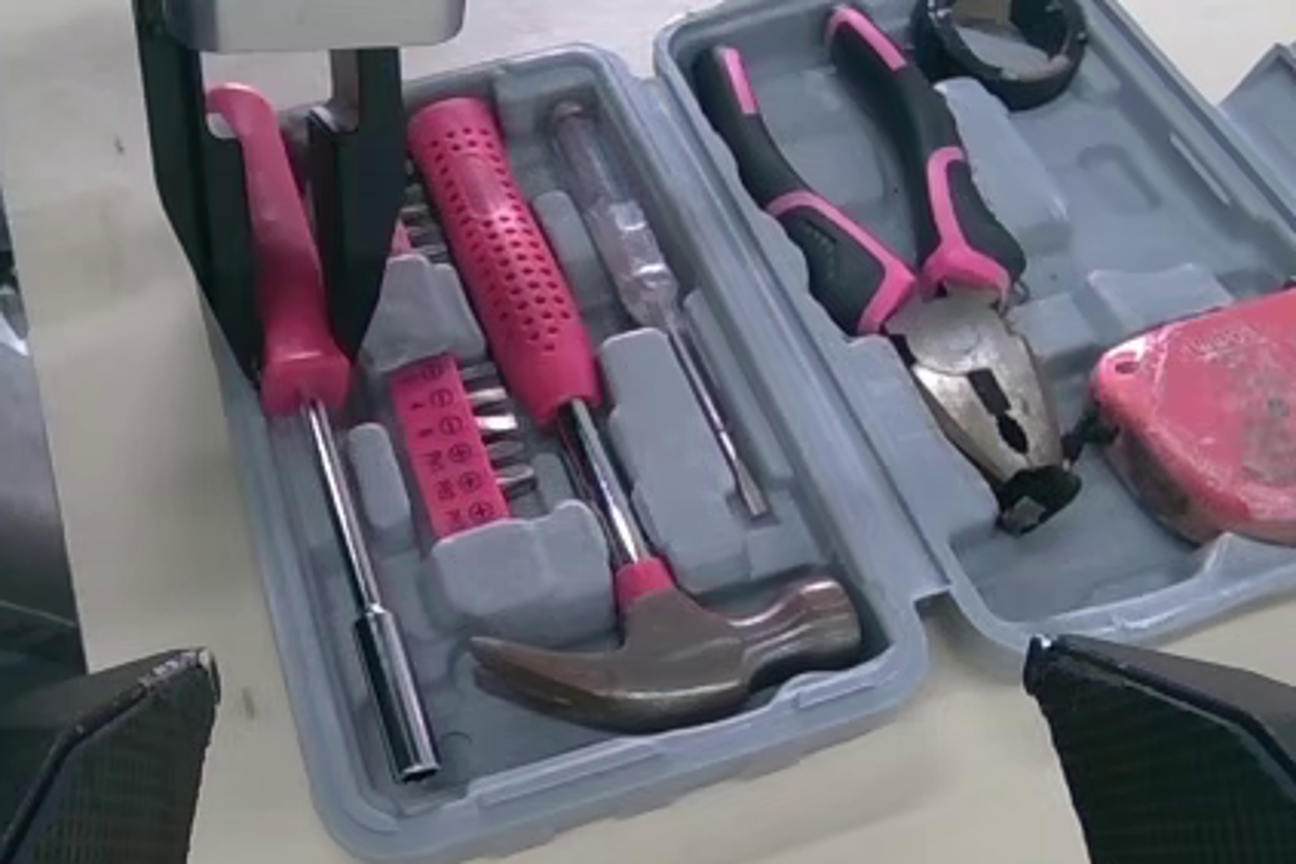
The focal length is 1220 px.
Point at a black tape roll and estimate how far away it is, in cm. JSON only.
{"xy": [1006, 4], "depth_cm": 33.3}
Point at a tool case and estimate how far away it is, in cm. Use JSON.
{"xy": [1156, 203], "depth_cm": 29.4}
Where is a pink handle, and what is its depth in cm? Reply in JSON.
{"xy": [304, 372], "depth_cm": 25.9}
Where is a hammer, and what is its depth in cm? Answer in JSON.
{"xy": [684, 663], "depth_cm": 23.4}
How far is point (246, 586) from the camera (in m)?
0.268
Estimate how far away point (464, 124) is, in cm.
31.0
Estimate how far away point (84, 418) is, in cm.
29.5
